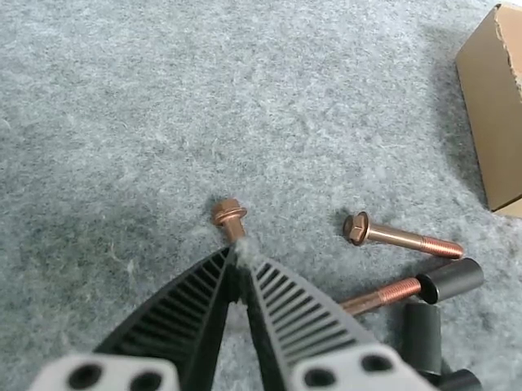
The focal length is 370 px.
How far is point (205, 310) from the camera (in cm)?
9.8
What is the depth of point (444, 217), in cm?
23.0
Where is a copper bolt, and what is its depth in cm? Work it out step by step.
Pixel: (229, 213)
Edges: (217, 202), (245, 234)
Size in pixels = √((245 − 217)² + (234 − 202)²) = 43 px
Real size ≈ 2.3 cm
Distance from the camera = focal length × real size / size in pixels = 370 × 2.3 / 43 = 19.8 cm
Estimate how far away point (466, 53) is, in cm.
29.7
